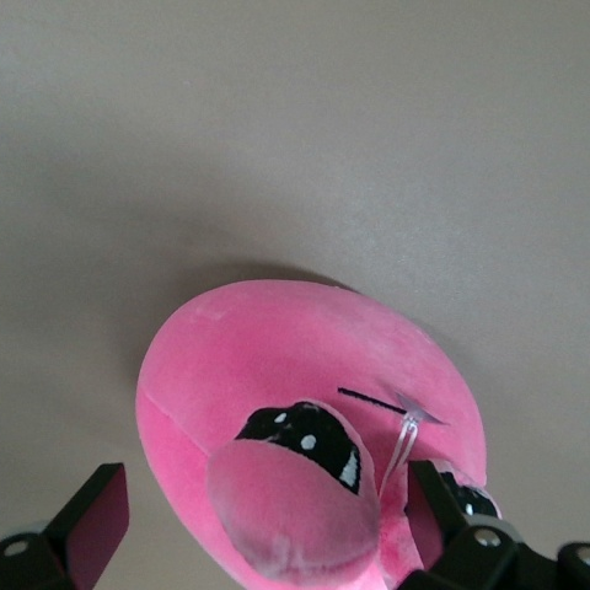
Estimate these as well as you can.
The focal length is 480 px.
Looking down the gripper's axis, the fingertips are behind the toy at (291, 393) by 2 cm.
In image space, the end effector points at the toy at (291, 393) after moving up.
